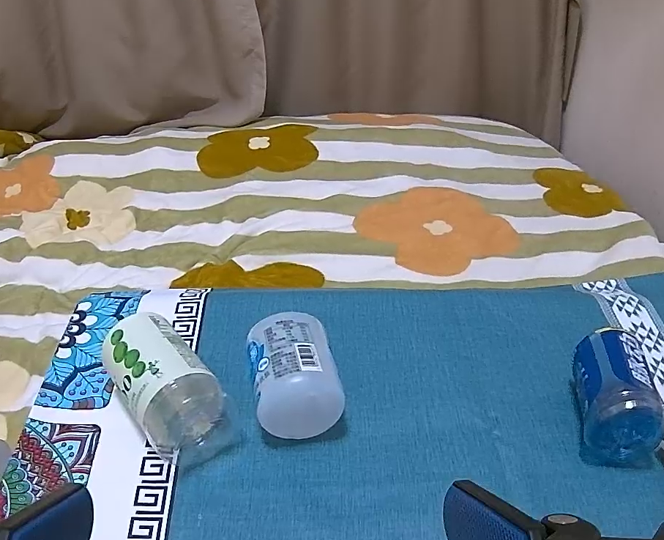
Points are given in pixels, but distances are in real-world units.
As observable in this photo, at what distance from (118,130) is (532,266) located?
1157 millimetres

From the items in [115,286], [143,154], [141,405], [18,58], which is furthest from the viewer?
[18,58]

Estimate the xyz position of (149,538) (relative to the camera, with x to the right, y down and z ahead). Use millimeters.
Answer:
(-114, 167, 300)

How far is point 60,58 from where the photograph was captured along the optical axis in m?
1.337

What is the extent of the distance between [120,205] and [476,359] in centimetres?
84.3

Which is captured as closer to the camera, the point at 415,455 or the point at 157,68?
the point at 415,455

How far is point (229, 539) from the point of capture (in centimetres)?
30.4

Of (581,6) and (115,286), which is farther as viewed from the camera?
(581,6)

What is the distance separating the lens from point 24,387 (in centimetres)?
64.7

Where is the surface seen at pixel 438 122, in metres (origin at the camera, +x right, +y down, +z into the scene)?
(0.284, -0.392, 1.391)

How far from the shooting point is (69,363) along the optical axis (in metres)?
0.422

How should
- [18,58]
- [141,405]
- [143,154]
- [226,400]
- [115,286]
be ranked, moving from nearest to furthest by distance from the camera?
[141,405], [226,400], [115,286], [143,154], [18,58]

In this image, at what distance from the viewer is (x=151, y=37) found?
1287mm

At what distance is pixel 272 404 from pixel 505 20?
4.854ft

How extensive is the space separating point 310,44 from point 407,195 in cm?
64.5

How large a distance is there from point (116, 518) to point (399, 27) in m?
1.438

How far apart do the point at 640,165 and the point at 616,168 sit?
0.103 metres

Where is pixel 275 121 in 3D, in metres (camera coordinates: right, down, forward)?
(-0.133, -0.372, 1.328)

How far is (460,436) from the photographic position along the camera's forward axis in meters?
0.378

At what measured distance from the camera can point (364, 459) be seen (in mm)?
360

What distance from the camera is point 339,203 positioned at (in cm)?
101.9

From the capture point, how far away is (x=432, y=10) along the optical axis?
1406 millimetres

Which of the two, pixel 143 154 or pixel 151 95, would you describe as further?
pixel 151 95
